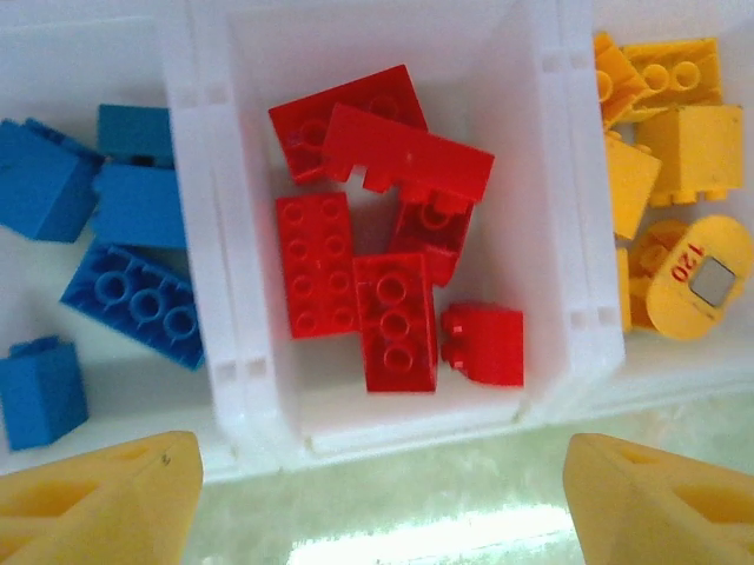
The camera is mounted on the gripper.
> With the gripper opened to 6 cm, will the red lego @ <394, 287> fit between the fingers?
yes
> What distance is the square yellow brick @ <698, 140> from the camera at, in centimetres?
21.0 cm
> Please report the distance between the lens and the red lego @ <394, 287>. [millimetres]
207 mm
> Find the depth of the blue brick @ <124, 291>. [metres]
0.202 m
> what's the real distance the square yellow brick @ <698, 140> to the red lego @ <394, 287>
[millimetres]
155 mm
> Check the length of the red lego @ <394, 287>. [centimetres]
6.2 cm
